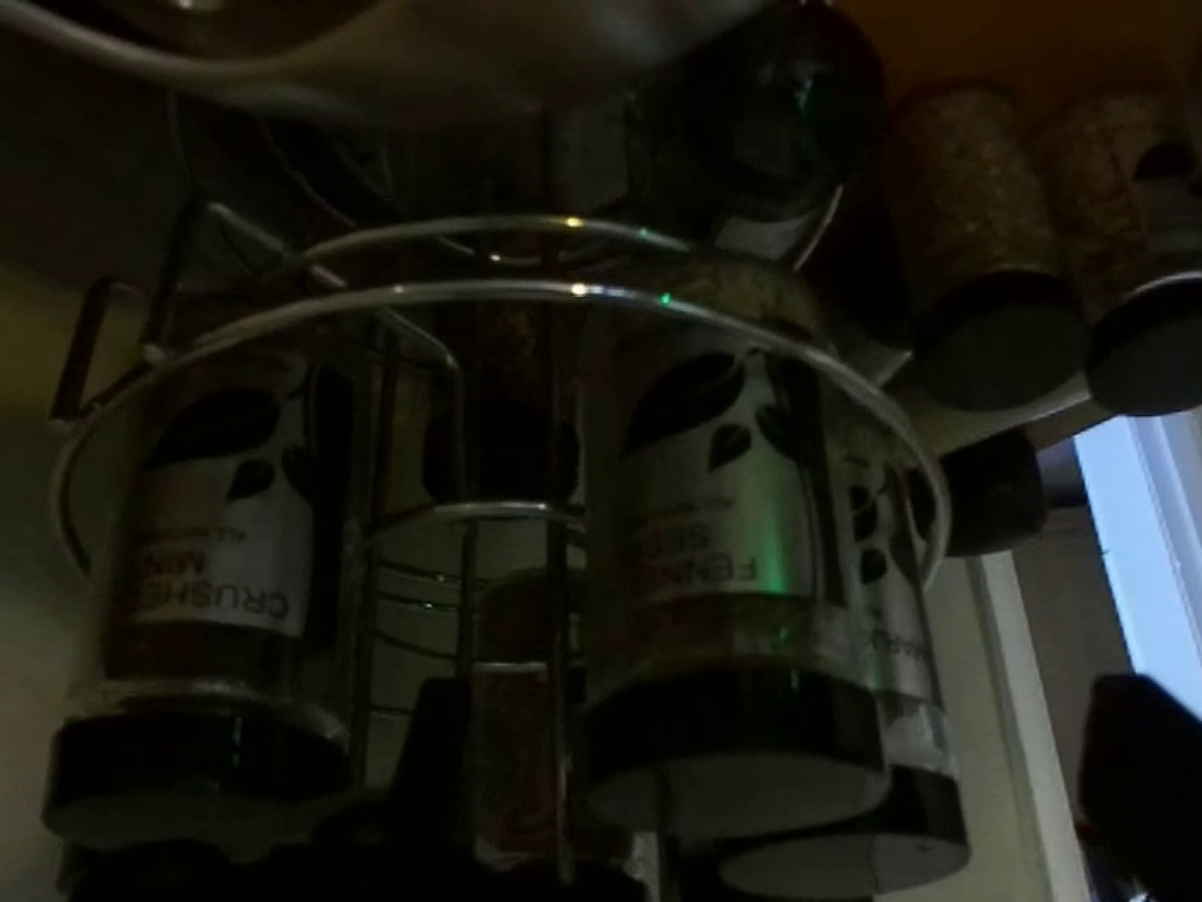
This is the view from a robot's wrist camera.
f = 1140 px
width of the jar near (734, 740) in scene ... 3.8 cm
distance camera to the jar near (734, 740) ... 15.1 cm
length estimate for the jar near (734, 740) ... 7.7 cm
